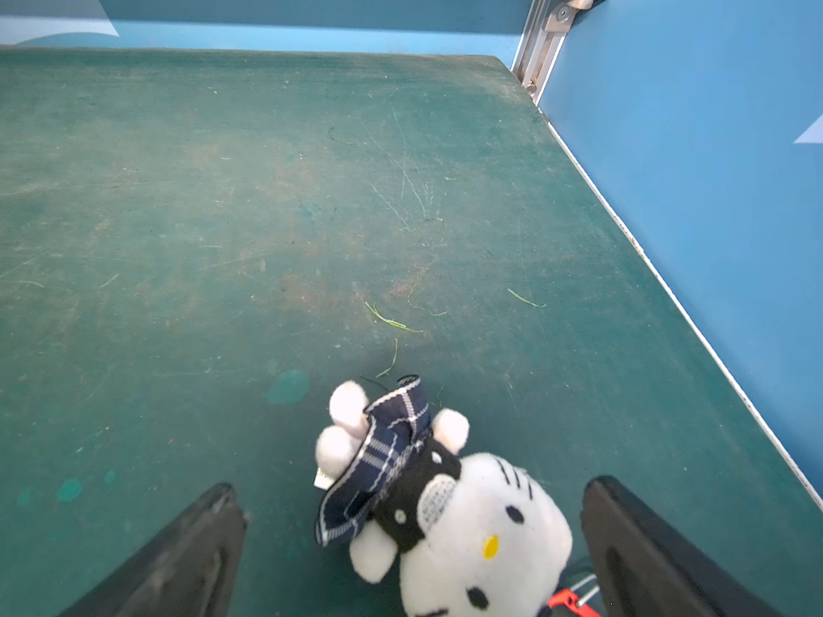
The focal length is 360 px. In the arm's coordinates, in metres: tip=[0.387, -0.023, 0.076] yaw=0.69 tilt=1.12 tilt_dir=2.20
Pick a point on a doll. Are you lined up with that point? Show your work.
Doll: at (444, 522)
Spot straight below the gripper: (406, 526)
Error right in the picture ≈ 0.013 m
Error up in the picture ≈ 0.001 m
Picture right, in the arm's axes = (cos(yaw), sin(yaw)) = (cos(0.69), sin(0.69)) = (0.771, 0.637)
Picture up, in the arm's axes = (-sin(yaw), cos(yaw)) = (-0.637, 0.771)
Move = error right * picture right + error up * picture up = 0.013 * (0.771, 0.637) + 0.001 * (-0.637, 0.771) = (0.009, 0.009) m
Goal = tip + move = (0.387, -0.023) + (0.009, 0.009) = (0.396, -0.014) m
Length of the move = sqrt(0.009^2 + 0.009^2) = 0.013 m
Lined up (within 0.02 m)? 0.013 < 0.02, so yes
